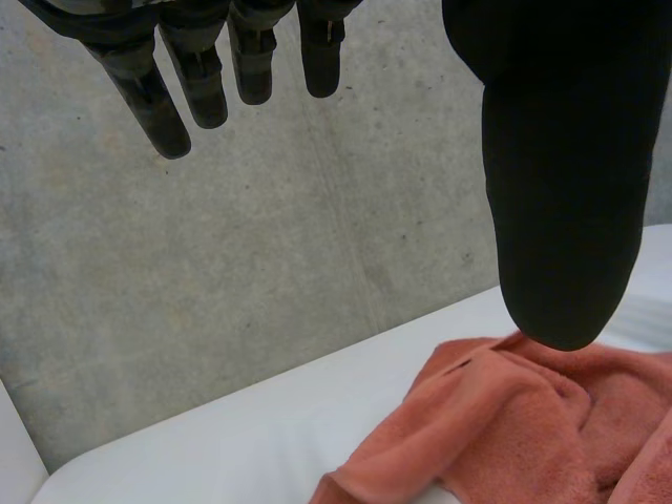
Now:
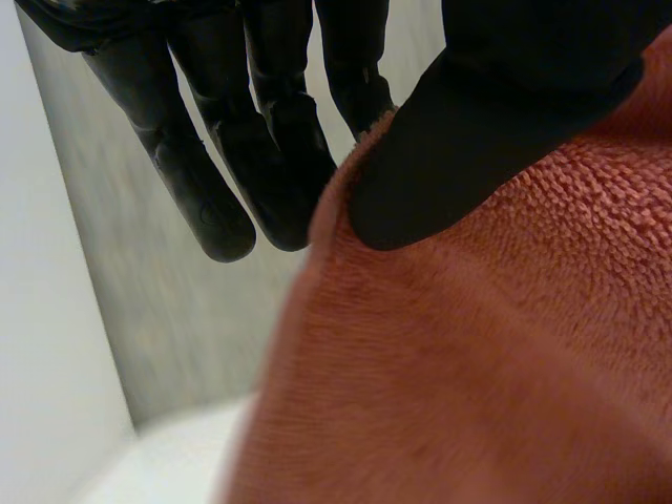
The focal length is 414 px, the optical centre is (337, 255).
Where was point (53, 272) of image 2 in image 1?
out of view
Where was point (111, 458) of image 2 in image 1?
out of view
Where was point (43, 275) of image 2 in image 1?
out of view
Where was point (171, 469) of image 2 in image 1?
out of view
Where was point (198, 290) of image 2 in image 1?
[104, 328]
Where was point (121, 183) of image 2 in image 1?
[2, 231]
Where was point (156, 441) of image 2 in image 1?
[78, 483]
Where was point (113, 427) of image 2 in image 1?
[27, 479]
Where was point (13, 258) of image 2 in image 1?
out of view
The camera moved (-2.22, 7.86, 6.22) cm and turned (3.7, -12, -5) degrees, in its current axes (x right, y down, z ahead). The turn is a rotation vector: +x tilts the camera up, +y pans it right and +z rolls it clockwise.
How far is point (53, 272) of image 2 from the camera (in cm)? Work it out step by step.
Same point in image 1: out of view, so can't triangulate
Depth ≈ 53.6 cm
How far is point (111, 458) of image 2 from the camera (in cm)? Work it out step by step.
Same point in image 1: out of view, so can't triangulate
Depth ≈ 52.9 cm
